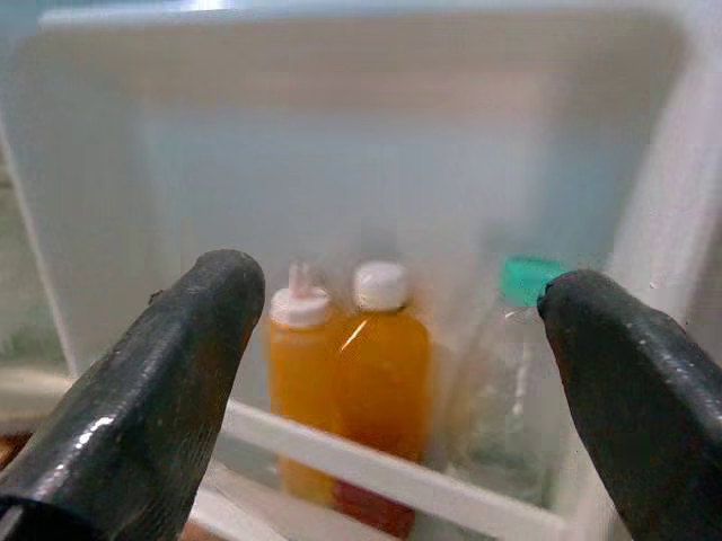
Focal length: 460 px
closer: point column 359, row 431 or point column 679, row 282 ... Point column 679, row 282
farther from camera (point column 235, row 258 vs point column 405, row 491) ... Point column 405, row 491
point column 164, row 388 vs point column 27, row 96 farther ... Point column 27, row 96
dist point column 235, row 258 to point column 359, row 431 ... 20 cm
point column 164, row 388 distance from point column 405, row 491 ... 21 cm
point column 446, row 340 / point column 27, row 96 distance ... 27 cm
depth of point column 446, row 340 ... 26 cm
